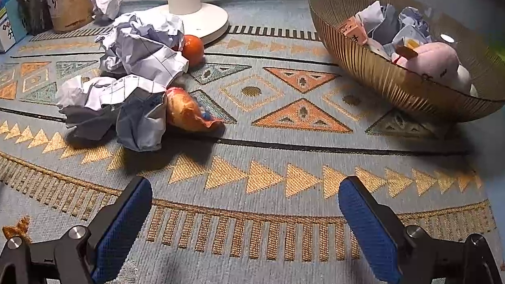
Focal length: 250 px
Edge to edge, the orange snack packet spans 0.022 metres.
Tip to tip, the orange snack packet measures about 0.041 metres.
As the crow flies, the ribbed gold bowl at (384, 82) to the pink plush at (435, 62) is 0.047 metres.
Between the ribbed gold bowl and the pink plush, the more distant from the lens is the ribbed gold bowl.
